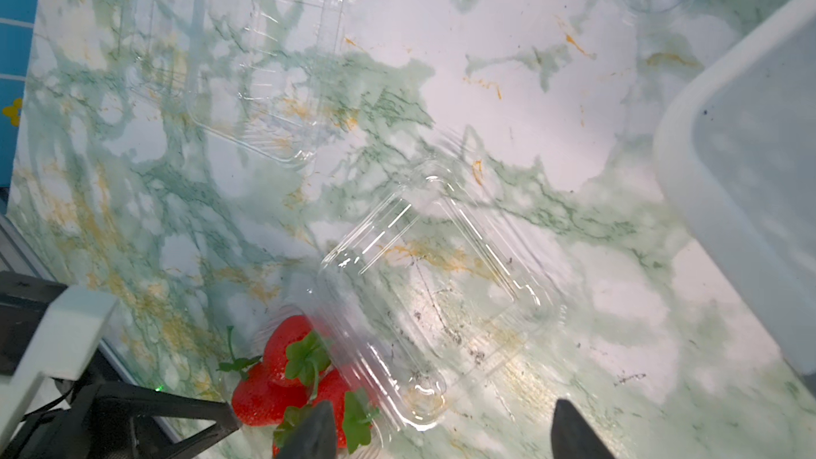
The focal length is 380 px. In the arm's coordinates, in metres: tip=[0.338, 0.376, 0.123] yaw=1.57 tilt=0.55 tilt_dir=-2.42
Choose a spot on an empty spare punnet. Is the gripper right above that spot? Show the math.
Empty spare punnet: pixel (242, 44)
Where the gripper would land: (513, 298)
Offset right in the picture: about -0.180 m
Offset up in the picture: about 0.137 m
Picture right, in the arm's axes = (cos(yaw), sin(yaw)) = (cos(1.57), sin(1.57)) = (0.001, 1.000)
Picture up, in the arm's axes = (-sin(yaw), cos(yaw)) = (-1.000, 0.001)
Move = offset right * picture right + offset up * picture up = -0.180 * (0.001, 1.000) + 0.137 * (-1.000, 0.001) = (-0.137, -0.180) m
Goal = tip + move = (0.338, 0.376) + (-0.137, -0.180) = (0.201, 0.196) m
Length of the move = sqrt((-0.137)^2 + (-0.180)^2) = 0.226 m
Lined up (within 0.02 m)? 0.226 >= 0.02, so no
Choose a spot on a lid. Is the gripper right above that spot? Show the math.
Lid: pixel (433, 294)
Where the gripper would land: (513, 298)
Offset right in the picture: about -0.044 m
Offset up in the picture: about -0.003 m
Picture right, in the arm's axes = (cos(yaw), sin(yaw)) = (cos(1.57), sin(1.57)) = (0.001, 1.000)
Picture up, in the arm's axes = (-sin(yaw), cos(yaw)) = (-1.000, 0.001)
Move = offset right * picture right + offset up * picture up = -0.044 * (0.001, 1.000) + (-0.003) * (-1.000, 0.001) = (0.003, -0.044) m
Goal = tip + move = (0.338, 0.376) + (0.003, -0.044) = (0.341, 0.332) m
Length of the move = sqrt(0.003^2 + (-0.044)^2) = 0.044 m
Lined up (within 0.02 m)? 0.044 >= 0.02, so no
